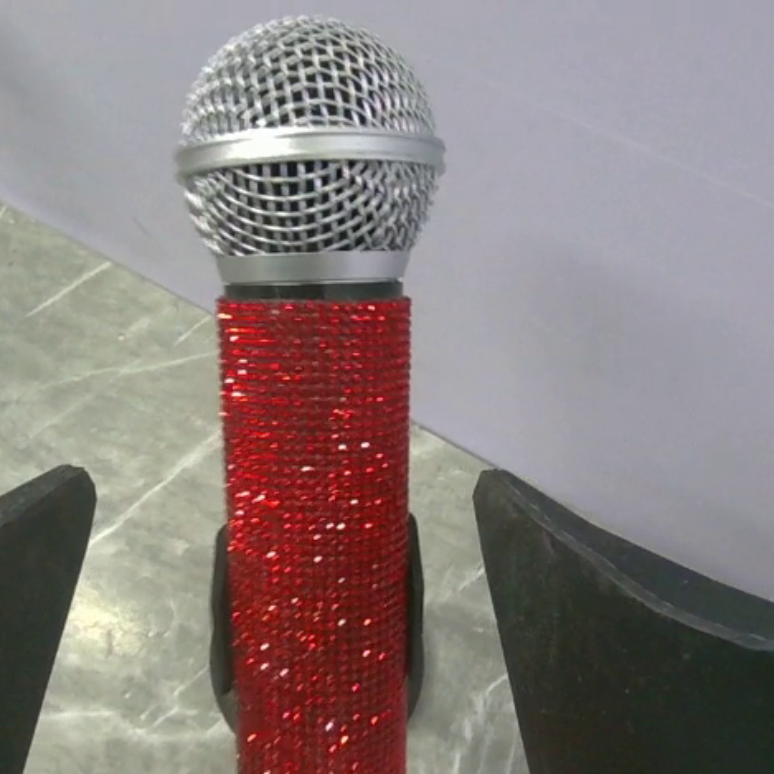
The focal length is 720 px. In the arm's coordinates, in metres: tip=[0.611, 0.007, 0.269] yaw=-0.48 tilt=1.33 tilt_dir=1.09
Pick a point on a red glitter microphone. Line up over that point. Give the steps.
Red glitter microphone: pixel (311, 155)
Where the gripper would land: (279, 482)
Offset right in the picture ≈ 0.007 m
Offset up in the picture ≈ 0.041 m
Picture right, in the arm's axes = (cos(yaw), sin(yaw)) = (cos(-0.48), sin(-0.48)) = (0.887, -0.462)
Picture up, in the arm's axes = (-sin(yaw), cos(yaw)) = (0.462, 0.887)
Move = offset right * picture right + offset up * picture up = 0.007 * (0.887, -0.462) + 0.041 * (0.462, 0.887) = (0.025, 0.033) m
Target = tip + move = (0.611, 0.007) + (0.025, 0.033) = (0.636, 0.040) m
Distance to move = sqrt(0.025^2 + 0.033^2) = 0.041 m
Already lined up (within 0.02 m)? 0.041 >= 0.02, so no
